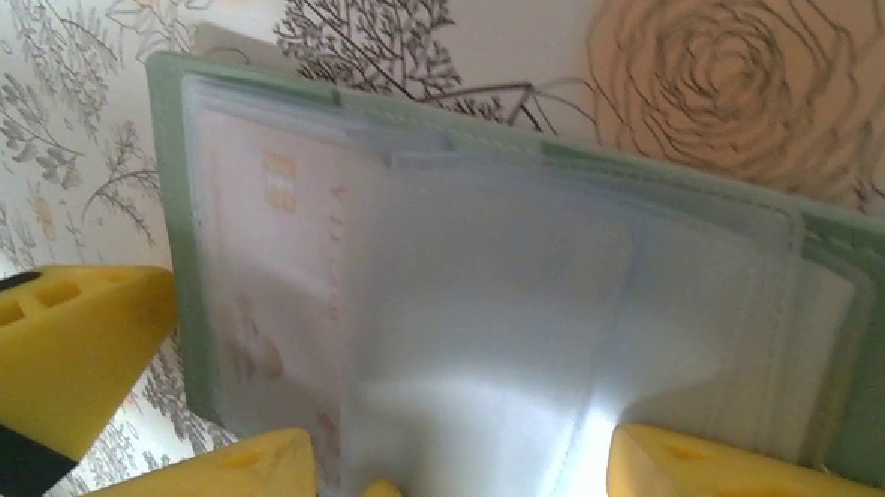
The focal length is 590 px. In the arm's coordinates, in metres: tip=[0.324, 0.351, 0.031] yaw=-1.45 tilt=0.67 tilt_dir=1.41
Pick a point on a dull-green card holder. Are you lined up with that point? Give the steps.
Dull-green card holder: pixel (884, 413)
Spot straight below the gripper: (504, 419)
Gap right in the image ≈ 0.052 m
Gap up in the image ≈ 0.018 m
Image right, in the arm's axes = (cos(yaw), sin(yaw)) = (cos(-1.45), sin(-1.45)) = (0.121, -0.993)
Image up, in the arm's axes = (-sin(yaw), cos(yaw)) = (0.993, 0.121)
Move = gap right × image right + gap up × image up = 0.052 × (0.121, -0.993) + 0.018 × (0.993, 0.121) = (0.024, -0.049) m
Goal = tip + move = (0.324, 0.351) + (0.024, -0.049) = (0.348, 0.302) m
Length of the move = √(0.024² + (-0.049)²) = 0.055 m
Lined up (within 0.02 m)? 0.055 ≥ 0.02, so no
